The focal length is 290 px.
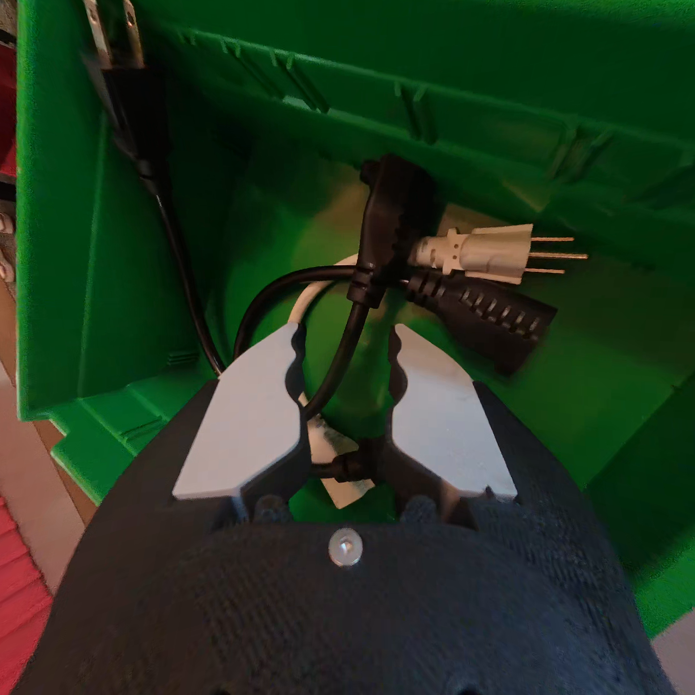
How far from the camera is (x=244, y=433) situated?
2.96 inches

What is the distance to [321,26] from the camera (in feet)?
0.248

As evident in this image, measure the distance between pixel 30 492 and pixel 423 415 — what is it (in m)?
0.450

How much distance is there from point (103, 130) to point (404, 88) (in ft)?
0.464

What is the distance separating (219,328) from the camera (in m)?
0.228

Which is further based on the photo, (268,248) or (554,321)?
(268,248)

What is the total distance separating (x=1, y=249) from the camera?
73.79 inches

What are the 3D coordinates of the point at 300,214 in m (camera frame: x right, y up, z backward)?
(-0.029, 0.084, -0.184)

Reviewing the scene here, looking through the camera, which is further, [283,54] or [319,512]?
[319,512]

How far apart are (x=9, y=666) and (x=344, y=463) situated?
1.450ft

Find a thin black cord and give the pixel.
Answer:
(338, 361)

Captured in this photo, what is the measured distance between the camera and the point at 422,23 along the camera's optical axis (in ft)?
0.203

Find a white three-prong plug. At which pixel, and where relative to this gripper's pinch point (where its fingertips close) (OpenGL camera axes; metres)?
[489, 256], offset (0.061, 0.030, 0.020)

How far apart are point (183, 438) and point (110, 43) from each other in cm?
14.9

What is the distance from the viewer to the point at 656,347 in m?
0.124

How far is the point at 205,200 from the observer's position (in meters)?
0.189

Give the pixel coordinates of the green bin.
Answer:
[94, 263]

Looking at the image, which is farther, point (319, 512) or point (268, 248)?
point (268, 248)

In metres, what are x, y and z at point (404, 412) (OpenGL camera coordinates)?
(0.016, -0.018, -0.082)

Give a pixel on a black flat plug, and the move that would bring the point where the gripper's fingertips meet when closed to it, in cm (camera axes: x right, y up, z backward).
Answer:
(395, 225), offset (2.1, 4.3, 1.9)

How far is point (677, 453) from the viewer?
109 millimetres
